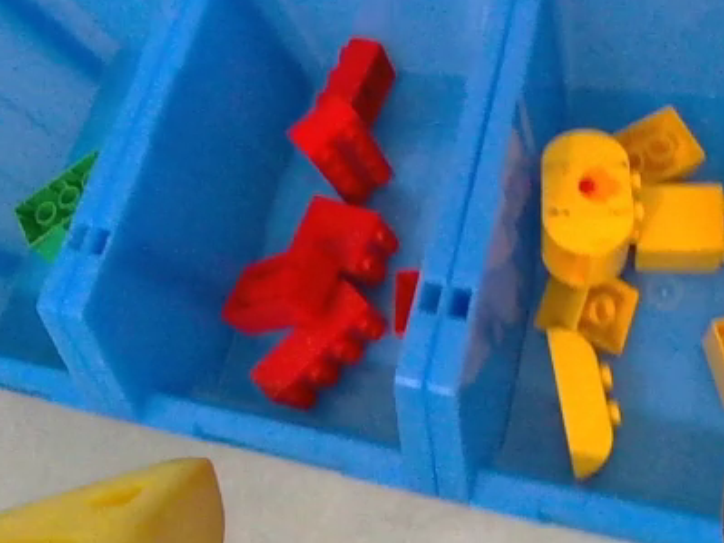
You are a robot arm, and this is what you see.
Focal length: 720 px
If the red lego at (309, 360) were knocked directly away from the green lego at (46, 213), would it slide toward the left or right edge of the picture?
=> right
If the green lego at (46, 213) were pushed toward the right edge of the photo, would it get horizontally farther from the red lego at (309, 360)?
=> no
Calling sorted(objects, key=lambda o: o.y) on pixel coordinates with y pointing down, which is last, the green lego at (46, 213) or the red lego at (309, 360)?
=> the red lego
